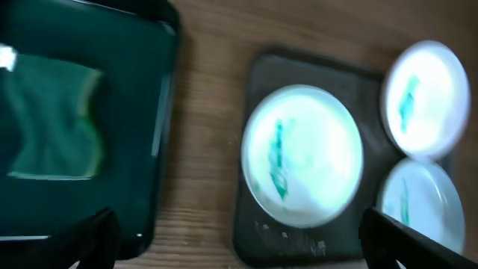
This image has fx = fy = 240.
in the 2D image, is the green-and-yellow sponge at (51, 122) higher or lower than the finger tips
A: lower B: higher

B

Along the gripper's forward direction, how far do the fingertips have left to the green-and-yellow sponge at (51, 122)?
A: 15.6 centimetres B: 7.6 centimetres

A

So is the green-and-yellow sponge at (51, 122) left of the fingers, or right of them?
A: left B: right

A

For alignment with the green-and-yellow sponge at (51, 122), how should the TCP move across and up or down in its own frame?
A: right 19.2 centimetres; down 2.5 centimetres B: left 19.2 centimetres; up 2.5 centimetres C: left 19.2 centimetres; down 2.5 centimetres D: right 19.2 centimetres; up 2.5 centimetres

C

